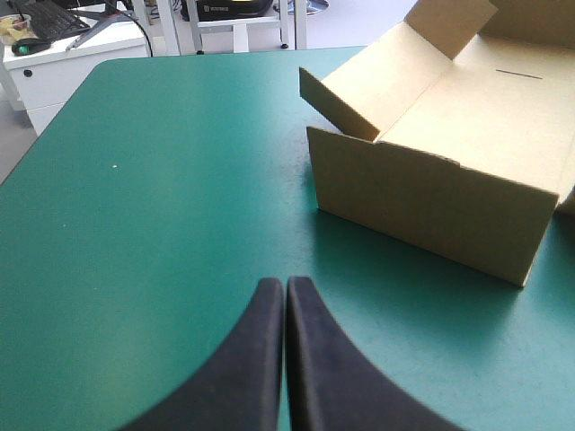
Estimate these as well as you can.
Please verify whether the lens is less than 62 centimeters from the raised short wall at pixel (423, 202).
yep
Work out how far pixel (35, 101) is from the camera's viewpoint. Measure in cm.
179.6
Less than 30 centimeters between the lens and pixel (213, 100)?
nope
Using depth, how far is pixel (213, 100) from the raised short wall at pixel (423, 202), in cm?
34.0
